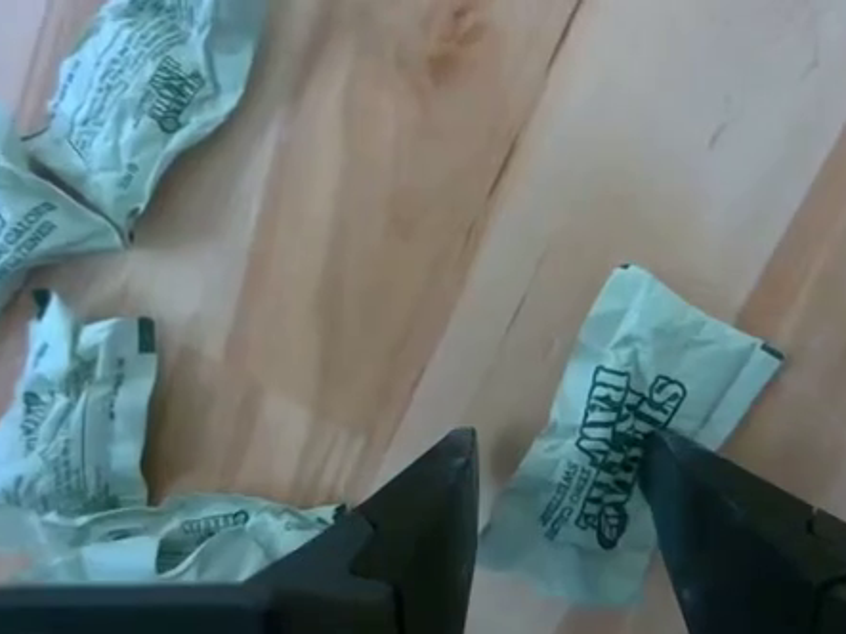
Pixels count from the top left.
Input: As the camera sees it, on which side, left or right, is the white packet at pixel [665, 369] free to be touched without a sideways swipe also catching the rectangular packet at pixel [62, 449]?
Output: Right
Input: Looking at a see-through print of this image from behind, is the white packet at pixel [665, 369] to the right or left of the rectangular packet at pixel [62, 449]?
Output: Left
